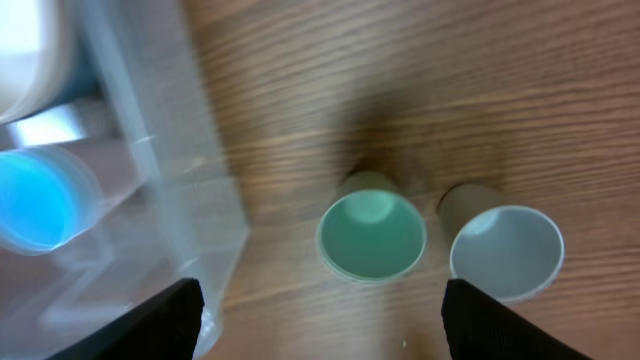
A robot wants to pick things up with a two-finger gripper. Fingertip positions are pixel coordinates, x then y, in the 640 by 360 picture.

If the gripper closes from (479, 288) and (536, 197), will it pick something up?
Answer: Yes

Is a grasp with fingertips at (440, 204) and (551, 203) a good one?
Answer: Yes

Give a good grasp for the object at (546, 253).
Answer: [[446, 273], [550, 209]]

